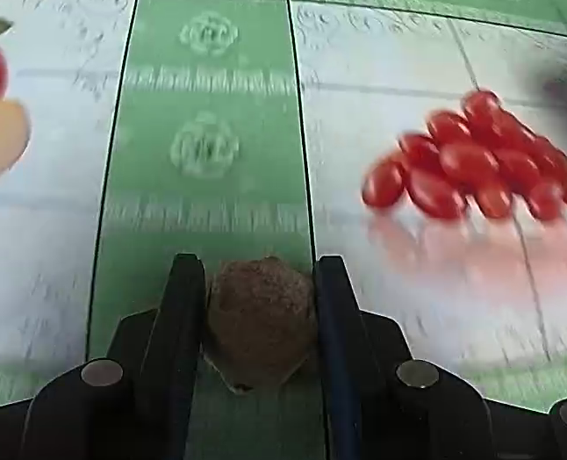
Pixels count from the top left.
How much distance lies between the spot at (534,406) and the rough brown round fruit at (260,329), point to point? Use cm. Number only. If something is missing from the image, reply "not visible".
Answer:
8.6
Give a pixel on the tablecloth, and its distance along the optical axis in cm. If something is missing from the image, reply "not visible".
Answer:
(210,29), 18.2 cm
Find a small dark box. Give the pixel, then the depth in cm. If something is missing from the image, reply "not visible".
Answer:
not visible
